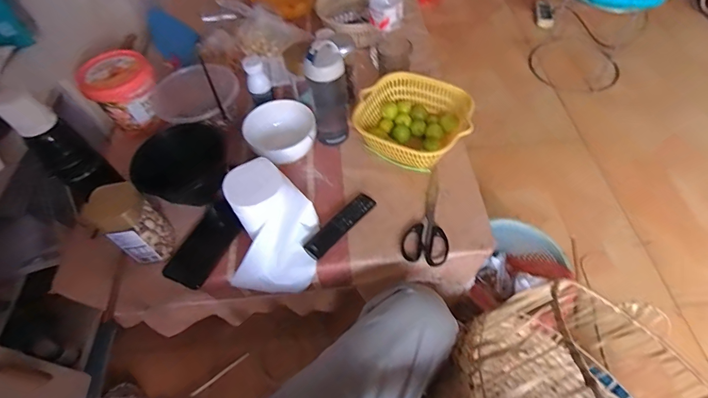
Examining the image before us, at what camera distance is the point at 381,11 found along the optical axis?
2.578 feet

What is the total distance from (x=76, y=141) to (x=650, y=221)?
1397 mm

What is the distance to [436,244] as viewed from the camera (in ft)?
2.052

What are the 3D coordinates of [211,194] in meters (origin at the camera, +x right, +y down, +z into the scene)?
(-0.257, -0.009, 0.689)

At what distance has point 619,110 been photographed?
1287mm

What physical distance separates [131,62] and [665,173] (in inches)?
55.71

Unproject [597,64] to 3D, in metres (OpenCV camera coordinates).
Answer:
(0.931, -0.516, 1.456)

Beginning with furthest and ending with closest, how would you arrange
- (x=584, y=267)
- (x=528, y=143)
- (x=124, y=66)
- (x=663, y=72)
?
(x=663, y=72), (x=528, y=143), (x=584, y=267), (x=124, y=66)

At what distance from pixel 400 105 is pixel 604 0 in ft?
2.978

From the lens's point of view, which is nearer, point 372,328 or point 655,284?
point 372,328

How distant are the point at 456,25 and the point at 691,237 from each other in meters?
1.040

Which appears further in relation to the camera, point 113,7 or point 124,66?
point 113,7

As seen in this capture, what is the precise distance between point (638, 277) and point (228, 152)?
3.598 feet

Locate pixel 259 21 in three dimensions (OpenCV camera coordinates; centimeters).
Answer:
(-22.4, -42.3, 90.6)

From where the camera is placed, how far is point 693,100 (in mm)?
1268

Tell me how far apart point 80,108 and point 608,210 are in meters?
1.416

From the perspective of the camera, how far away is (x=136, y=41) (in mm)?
991

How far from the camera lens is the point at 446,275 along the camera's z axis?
26.87 inches

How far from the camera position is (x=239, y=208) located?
1.837 feet

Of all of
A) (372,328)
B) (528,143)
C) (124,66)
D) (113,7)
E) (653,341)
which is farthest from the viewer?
(528,143)

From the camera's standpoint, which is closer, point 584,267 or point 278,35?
point 278,35

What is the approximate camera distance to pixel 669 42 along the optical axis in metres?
1.510

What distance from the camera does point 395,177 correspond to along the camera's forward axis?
2.339ft
